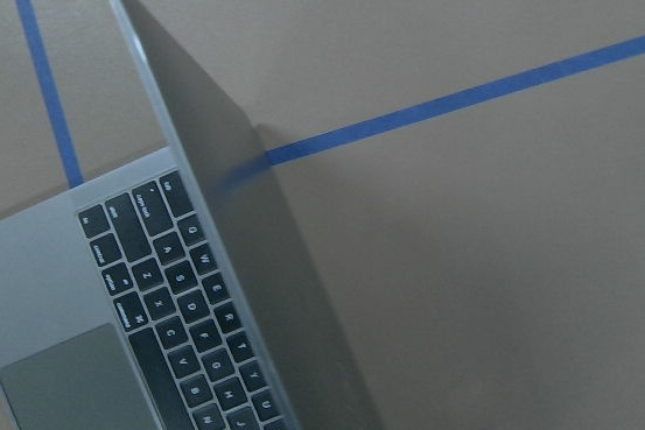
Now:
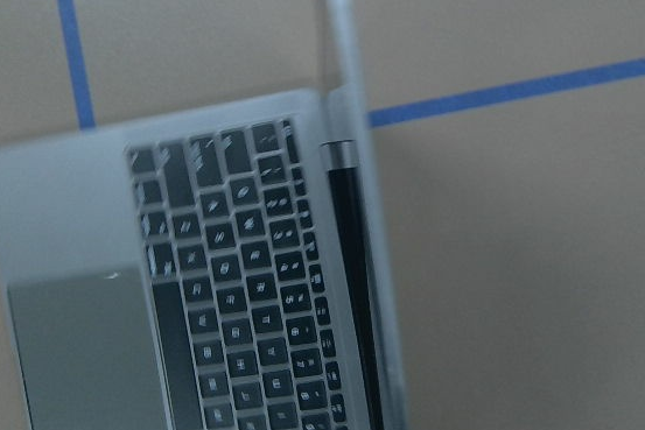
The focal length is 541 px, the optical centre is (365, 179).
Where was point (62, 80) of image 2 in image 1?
[43, 130]
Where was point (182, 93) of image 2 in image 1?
[159, 130]
